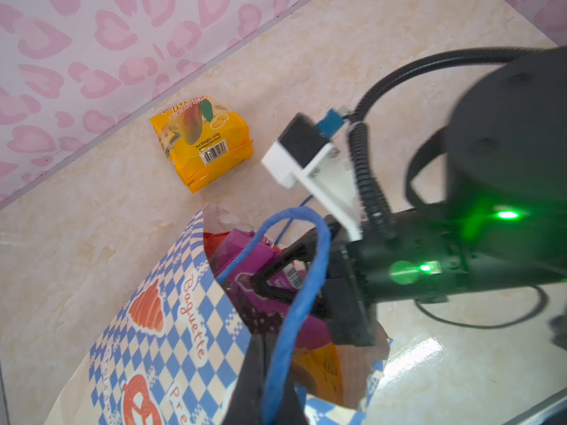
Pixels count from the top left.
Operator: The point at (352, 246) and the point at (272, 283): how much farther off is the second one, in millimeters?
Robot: 59
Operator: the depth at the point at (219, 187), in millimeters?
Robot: 431
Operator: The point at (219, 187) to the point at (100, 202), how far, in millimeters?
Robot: 251
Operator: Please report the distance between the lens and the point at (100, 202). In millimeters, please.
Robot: 448
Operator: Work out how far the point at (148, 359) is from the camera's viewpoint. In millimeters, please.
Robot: 176
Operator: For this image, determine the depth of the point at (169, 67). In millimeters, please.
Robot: 473
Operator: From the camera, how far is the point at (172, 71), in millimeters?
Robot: 484
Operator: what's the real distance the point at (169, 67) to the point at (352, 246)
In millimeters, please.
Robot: 516
